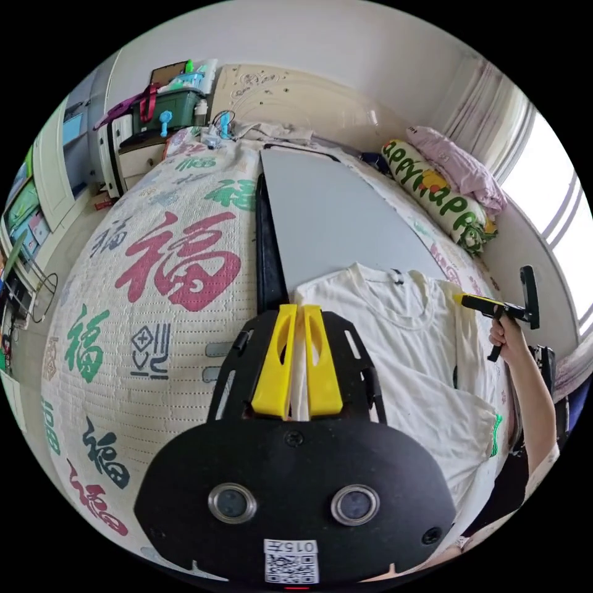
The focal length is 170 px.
Q1. how far away is the surface at 210,206 from the camera in this shot
Tell me briefly.
A1. Measured from the camera, the surface at 210,206 is 45.0 centimeters away.

Q2. The surface at 377,206 to the surface at 290,169, how far? Tell me briefly.
A2. The estimated distance from the surface at 290,169 to the surface at 377,206 is 46.2 centimeters.

Q3. Relative to the camera, is the surface at 236,302 farther off than the surface at 290,169?
A3. No.

